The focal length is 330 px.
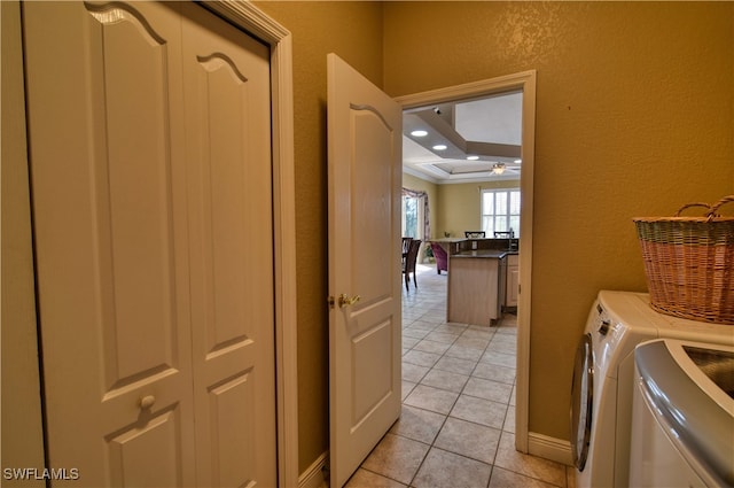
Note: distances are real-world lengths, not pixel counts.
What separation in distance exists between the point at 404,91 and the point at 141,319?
1812 mm

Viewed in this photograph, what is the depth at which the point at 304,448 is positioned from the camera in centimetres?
152

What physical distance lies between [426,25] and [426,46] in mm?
116

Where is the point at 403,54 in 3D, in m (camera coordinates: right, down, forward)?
(0.22, -1.15, 2.03)

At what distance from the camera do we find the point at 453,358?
312 centimetres

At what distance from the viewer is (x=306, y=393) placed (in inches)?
59.8

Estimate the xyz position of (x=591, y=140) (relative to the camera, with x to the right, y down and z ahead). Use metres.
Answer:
(1.08, -0.50, 1.61)

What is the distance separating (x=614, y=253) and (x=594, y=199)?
27cm

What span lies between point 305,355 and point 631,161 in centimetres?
175

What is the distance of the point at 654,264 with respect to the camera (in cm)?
117

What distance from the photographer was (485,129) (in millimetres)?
5125

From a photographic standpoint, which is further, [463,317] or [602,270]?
[463,317]

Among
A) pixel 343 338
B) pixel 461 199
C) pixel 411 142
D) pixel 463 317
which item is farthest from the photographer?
pixel 461 199

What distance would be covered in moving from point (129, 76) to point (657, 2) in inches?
82.7

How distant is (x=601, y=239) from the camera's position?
5.32 feet

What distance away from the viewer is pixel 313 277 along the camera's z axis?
5.01ft

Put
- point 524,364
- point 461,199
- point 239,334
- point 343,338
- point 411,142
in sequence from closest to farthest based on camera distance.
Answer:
1. point 239,334
2. point 343,338
3. point 524,364
4. point 411,142
5. point 461,199

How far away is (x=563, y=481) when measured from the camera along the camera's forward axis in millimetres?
1614

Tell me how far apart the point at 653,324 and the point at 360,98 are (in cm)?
141

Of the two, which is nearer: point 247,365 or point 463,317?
point 247,365

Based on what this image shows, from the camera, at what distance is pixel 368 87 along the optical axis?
1.64m

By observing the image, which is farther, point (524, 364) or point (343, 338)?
point (524, 364)

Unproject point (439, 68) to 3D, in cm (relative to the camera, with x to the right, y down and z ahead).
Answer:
(42, -101, 192)
